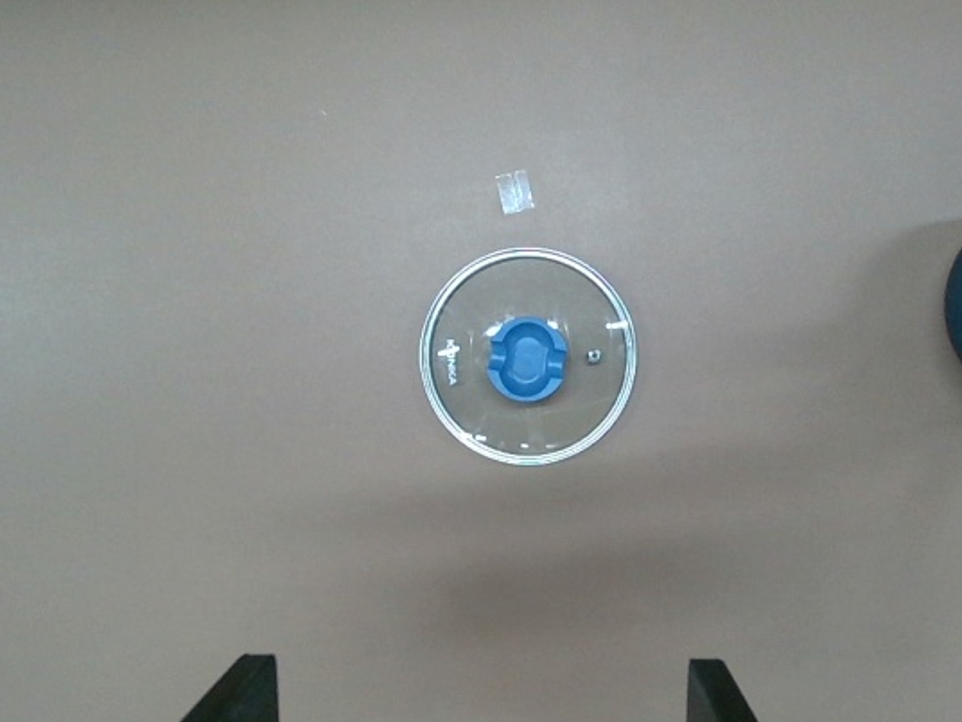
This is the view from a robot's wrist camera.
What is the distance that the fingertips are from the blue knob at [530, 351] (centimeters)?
35.7
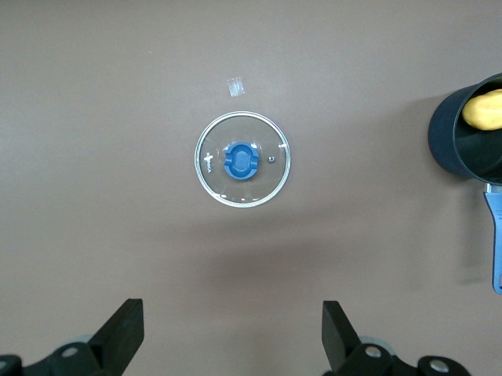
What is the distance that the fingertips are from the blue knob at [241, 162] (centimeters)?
35.4
